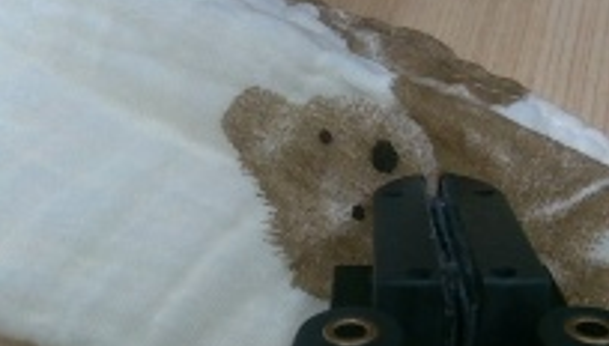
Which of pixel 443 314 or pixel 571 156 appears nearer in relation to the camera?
pixel 443 314

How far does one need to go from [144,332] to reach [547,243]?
59mm

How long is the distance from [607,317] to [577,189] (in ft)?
0.095

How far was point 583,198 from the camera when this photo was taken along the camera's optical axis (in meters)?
0.095

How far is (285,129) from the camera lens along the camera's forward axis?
101 millimetres

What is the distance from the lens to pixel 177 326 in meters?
0.088

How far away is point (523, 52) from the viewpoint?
0.447ft

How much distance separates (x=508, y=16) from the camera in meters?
0.141

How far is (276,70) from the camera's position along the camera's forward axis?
4.08 inches

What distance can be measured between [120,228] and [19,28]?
37mm

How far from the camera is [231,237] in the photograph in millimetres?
94

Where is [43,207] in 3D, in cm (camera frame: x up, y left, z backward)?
(-0.5, 3.6, -9.4)

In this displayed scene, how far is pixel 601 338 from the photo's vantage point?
6.9 centimetres

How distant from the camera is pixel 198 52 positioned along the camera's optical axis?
0.103 meters

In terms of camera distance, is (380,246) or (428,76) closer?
(380,246)

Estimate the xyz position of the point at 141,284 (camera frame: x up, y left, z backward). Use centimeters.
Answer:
(-1.5, 2.2, -8.9)

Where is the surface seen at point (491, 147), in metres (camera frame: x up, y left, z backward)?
(0.004, -0.030, -0.101)
